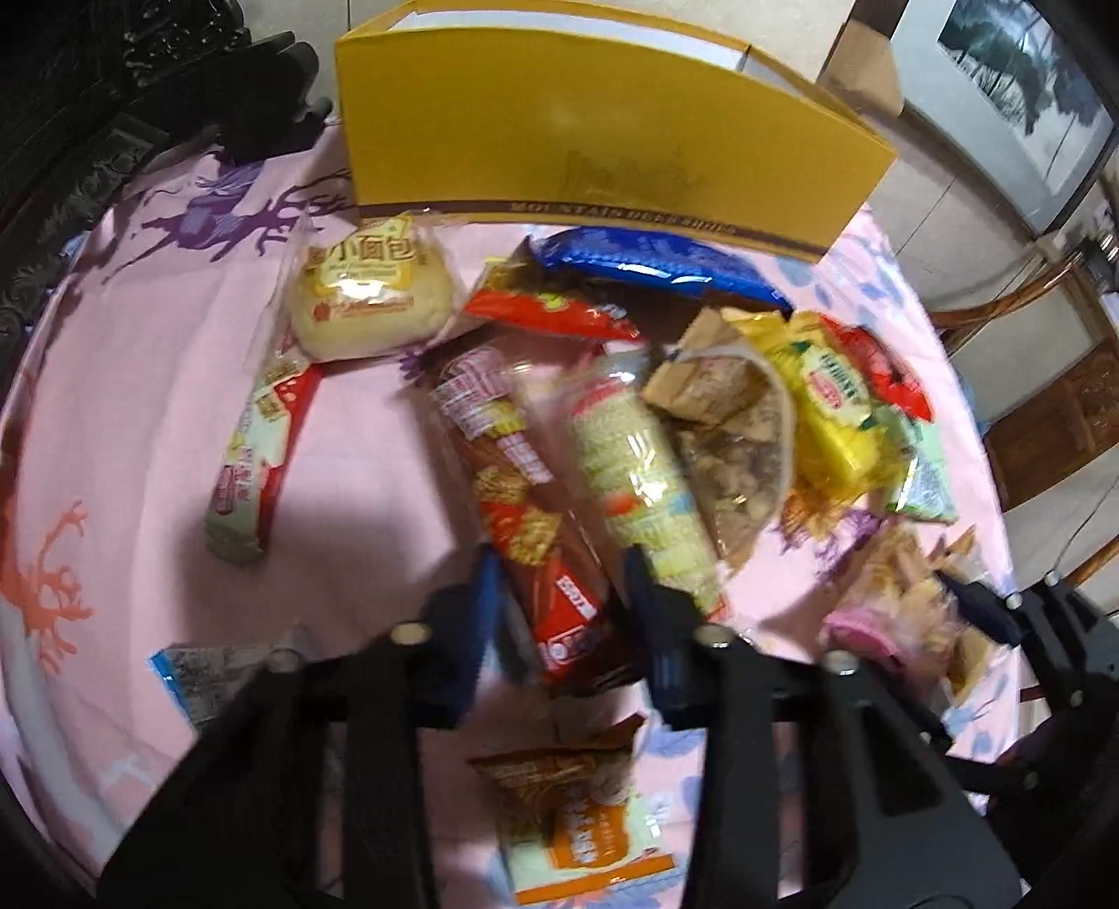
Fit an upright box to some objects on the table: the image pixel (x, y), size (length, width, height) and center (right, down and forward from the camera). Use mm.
wrapped bread bun: [386, 287]; [65, 46, 46]; [-76, -59, 156] mm

